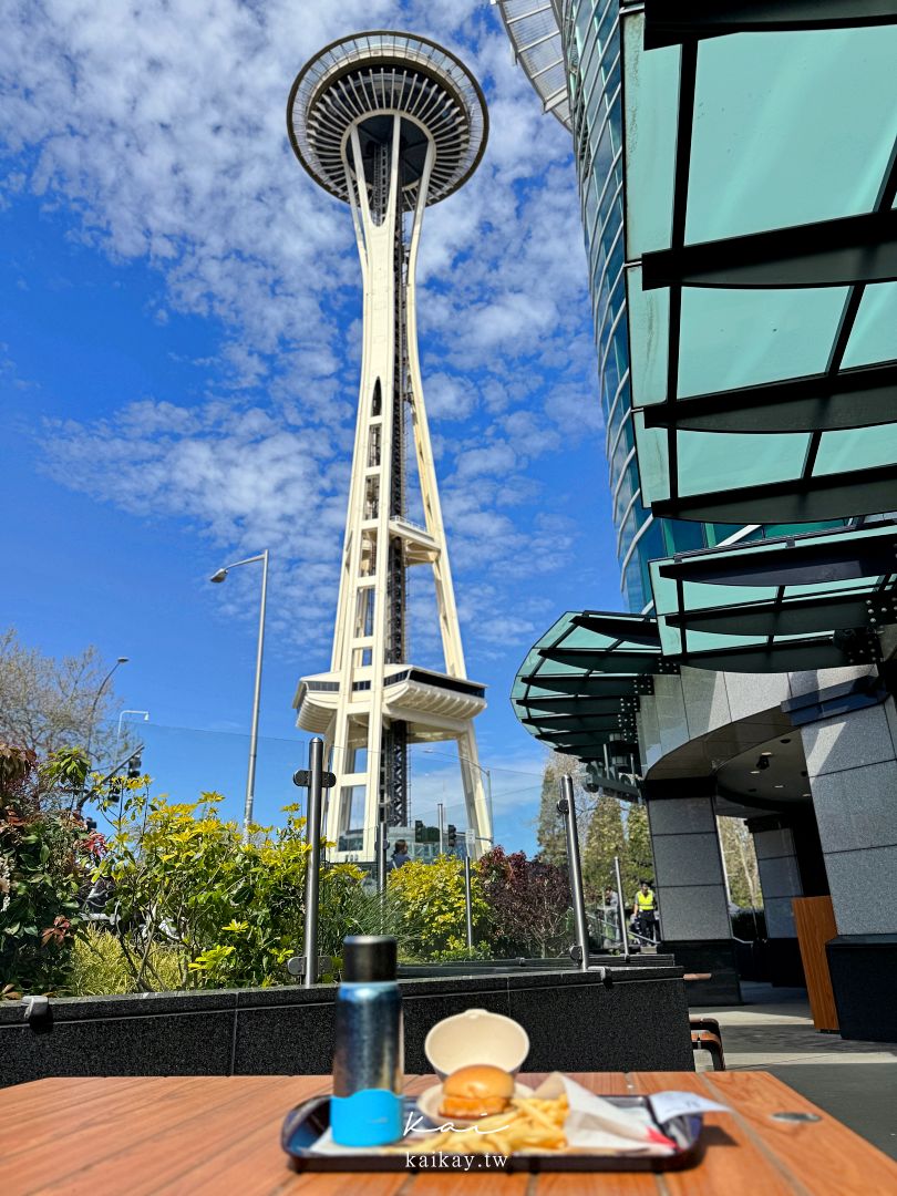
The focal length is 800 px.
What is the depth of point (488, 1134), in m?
1.028
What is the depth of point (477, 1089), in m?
1.130
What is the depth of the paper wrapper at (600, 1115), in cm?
103.5
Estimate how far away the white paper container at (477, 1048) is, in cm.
123.1
